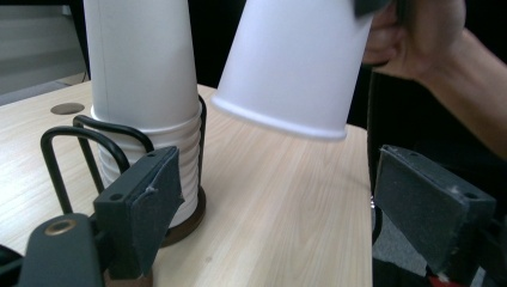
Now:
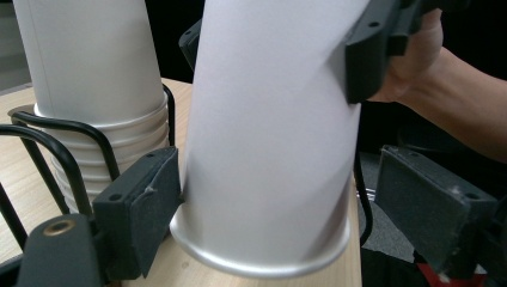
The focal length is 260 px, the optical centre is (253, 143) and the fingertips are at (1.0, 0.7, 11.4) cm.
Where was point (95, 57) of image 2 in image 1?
[147, 72]
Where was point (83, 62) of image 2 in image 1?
[137, 76]
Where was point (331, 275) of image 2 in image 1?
[344, 270]
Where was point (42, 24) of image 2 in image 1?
[109, 44]
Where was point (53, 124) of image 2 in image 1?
[107, 128]
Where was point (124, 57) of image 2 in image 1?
[171, 73]
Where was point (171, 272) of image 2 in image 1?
[196, 264]
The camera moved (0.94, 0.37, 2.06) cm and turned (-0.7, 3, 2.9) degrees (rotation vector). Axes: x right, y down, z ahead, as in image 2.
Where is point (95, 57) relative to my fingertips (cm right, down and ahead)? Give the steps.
Same point in image 1: (147, 72)
Lens distortion: small
Corrected for the turn = (147, 72) rotated by (0.7, -3, -2.9) degrees = (127, 73)
Parallax in x = 127 - 95 = 32 px
Pixels from centre = 127 - 253 = -126 px
Depth = (focal length * move right - pixels from centre * move ahead) / parallax = (260 * 0.94 - (-126) * 2.06) / 32 = (244.4 - (-259.56)) / 32 = 503.96 / 32 = 15.7 cm
Right of the camera = (x - centre x) * depth / focal length = (95 - 253) * 15.7 / 260 = -9.5 cm
Down from the camera = (y - centre y) * depth / focal length = (57 - 143) * 15.7 / 260 = -5.2 cm
Offset = (right, down, depth) - fingertips = (-9.5, -5.2, 15.7) - (1.0, 0.7, 11.4) = (-10.5, -5.9, 4.3) cm
Between the fingers? no
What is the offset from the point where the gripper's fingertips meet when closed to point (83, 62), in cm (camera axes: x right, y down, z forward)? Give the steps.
Same point in image 1: (137, 76)
Lens distortion: small
Corrected for the turn = (137, 76) rotated by (0.7, -3, -2.9) degrees = (116, 77)
Parallax in x = 116 - 83 = 33 px
Pixels from centre = 116 - 253 = -137 px
Depth = (focal length * move right - pixels from centre * move ahead) / parallax = (260 * 0.94 - (-137) * 2.06) / 33 = (244.4 - (-282.22)) / 33 = 526.62 / 33 = 16.0 cm
Right of the camera = (x - centre x) * depth / focal length = (83 - 253) * 16.0 / 260 = -10.5 cm
Down from the camera = (y - centre y) * depth / focal length = (62 - 143) * 16.0 / 260 = -5.0 cm
Offset = (right, down, depth) - fingertips = (-10.5, -5.0, 16.0) - (1.0, 0.7, 11.4) = (-11.5, -5.7, 4.6) cm
Between the fingers? no
